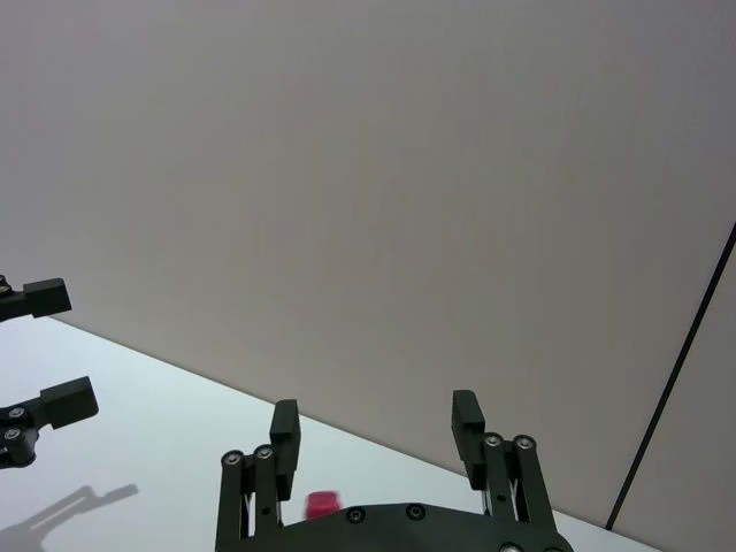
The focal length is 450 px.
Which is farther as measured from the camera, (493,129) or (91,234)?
(91,234)

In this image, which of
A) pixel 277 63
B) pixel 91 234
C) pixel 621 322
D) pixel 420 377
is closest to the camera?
pixel 621 322

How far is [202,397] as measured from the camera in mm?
449

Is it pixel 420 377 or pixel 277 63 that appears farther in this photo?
pixel 420 377

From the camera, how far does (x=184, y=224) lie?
422mm

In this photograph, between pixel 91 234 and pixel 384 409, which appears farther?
pixel 91 234

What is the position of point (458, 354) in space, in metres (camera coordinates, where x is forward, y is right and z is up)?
(0.351, 0.072, -0.061)

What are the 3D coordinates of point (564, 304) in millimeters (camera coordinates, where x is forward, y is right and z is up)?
(302, 133, -19)

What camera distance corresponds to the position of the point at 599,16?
0.244m

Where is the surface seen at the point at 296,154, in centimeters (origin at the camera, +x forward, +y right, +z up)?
(34.8, -5.3, 9.4)

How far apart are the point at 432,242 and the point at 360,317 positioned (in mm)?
94

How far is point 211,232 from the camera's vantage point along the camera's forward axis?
412 mm

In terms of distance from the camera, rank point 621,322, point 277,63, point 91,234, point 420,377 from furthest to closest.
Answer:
point 91,234 → point 420,377 → point 277,63 → point 621,322

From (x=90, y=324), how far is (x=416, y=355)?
0.394 metres

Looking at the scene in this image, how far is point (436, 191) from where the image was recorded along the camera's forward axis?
31.1 centimetres

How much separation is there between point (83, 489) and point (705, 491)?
451 millimetres

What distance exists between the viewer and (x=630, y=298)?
283 millimetres

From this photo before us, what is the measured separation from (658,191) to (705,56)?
0.071 metres

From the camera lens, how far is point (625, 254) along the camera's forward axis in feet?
0.909

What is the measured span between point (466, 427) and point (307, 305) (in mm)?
264

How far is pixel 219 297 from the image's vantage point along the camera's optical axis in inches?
17.15

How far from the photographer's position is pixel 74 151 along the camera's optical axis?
44.4cm

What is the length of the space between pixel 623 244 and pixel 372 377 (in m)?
0.221
